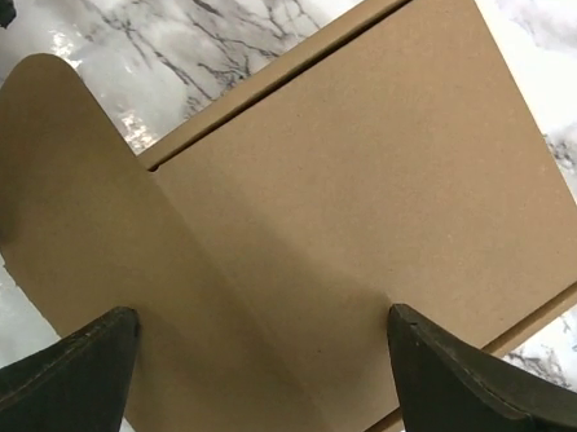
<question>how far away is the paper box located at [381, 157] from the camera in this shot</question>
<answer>I'd estimate 14.7cm.</answer>
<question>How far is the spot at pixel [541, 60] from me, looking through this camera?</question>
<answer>Estimated at 24.6cm.</answer>
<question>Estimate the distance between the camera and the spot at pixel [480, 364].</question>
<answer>9.5cm or so.</answer>
